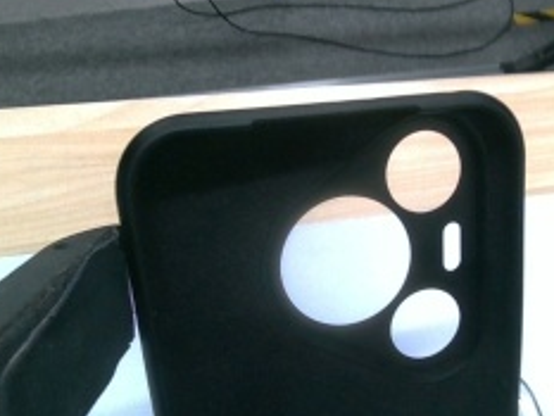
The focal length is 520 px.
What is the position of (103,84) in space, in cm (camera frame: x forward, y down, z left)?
(123.3, -28.8, 40.0)

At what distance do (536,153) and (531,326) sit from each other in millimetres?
118

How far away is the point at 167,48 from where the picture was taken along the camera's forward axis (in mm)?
1308

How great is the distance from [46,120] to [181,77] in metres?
1.025

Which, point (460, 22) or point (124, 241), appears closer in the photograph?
point (124, 241)

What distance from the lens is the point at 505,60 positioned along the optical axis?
1364mm

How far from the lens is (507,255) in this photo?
0.090m

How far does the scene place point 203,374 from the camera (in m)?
0.095

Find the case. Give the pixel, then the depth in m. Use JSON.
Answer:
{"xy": [265, 400], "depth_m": 0.097}

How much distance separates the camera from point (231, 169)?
0.086m

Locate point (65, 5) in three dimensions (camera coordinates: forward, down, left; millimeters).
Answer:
(1369, -520, 541)

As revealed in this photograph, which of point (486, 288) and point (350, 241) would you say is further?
point (350, 241)

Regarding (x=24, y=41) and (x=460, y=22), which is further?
(x=460, y=22)

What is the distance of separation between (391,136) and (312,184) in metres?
0.015

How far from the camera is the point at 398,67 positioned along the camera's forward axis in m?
1.322

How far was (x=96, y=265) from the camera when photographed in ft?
0.277

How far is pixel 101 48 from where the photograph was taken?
1.294m

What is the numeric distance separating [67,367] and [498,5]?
1703 mm
